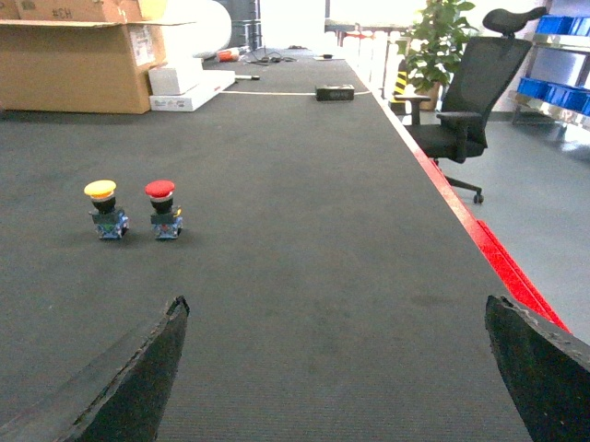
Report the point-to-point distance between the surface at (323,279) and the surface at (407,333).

12.1cm.

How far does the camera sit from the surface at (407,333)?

38.1cm.

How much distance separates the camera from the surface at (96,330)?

38.1cm.

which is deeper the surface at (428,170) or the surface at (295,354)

The surface at (428,170).

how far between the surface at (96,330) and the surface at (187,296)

9.6cm.

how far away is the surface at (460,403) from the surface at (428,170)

55.5cm.

